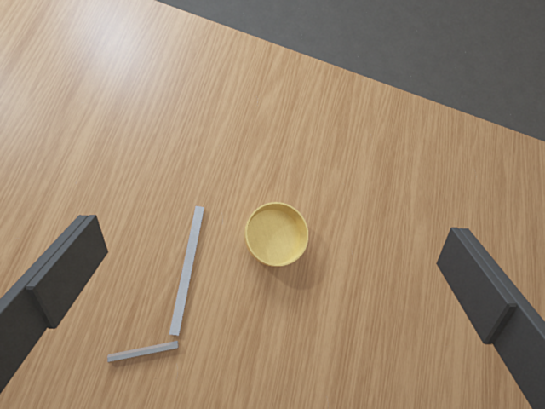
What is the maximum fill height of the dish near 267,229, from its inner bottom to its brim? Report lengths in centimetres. 2.3
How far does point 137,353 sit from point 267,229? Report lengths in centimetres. 18.5
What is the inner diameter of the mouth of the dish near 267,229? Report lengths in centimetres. 6.8
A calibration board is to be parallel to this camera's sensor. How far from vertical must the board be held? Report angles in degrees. 72
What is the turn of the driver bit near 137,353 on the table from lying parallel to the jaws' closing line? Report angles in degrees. 11
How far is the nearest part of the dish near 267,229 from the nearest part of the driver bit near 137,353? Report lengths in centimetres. 11.6
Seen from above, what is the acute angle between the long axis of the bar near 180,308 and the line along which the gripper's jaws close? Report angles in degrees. 84
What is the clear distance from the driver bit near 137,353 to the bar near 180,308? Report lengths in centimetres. 0.6
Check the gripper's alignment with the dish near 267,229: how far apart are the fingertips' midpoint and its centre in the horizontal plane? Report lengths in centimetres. 7.2
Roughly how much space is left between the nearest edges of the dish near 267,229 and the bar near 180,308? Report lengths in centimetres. 5.0
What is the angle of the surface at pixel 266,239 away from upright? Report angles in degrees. 90
